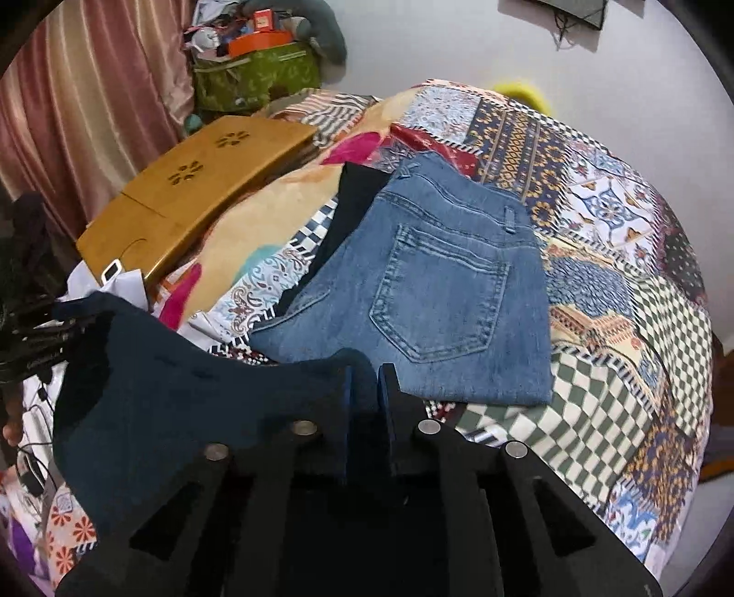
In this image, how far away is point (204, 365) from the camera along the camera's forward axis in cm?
18.5

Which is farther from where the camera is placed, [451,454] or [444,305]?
[444,305]

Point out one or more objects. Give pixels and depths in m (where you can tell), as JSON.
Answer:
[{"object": "pants", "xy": [193, 400], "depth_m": 0.167}, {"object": "black garment", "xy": [349, 202], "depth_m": 0.345}, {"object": "patchwork bedspread", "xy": [597, 239], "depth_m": 0.304}, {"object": "pink curtain", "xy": [92, 106]}, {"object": "green bag", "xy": [257, 78], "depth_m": 0.876}]

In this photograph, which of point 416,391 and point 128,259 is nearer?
point 416,391

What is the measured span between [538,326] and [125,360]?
1.139 feet

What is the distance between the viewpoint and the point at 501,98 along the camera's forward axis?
1.356 ft

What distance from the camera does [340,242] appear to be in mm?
319

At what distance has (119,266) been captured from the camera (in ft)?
1.030

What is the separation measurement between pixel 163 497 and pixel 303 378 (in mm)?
127

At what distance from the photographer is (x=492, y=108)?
0.390m

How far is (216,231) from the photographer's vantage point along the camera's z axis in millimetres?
315

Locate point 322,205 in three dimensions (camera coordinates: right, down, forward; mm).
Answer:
(-47, -131, 357)

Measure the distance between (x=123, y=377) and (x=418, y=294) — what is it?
0.898ft

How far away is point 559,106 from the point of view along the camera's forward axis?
725 mm

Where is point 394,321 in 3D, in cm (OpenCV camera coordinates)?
(3.1, 1.4, 24.1)

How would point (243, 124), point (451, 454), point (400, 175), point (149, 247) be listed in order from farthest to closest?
point (243, 124)
point (149, 247)
point (400, 175)
point (451, 454)

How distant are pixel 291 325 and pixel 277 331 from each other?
1.3 centimetres

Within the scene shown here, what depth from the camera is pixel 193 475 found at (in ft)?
0.174
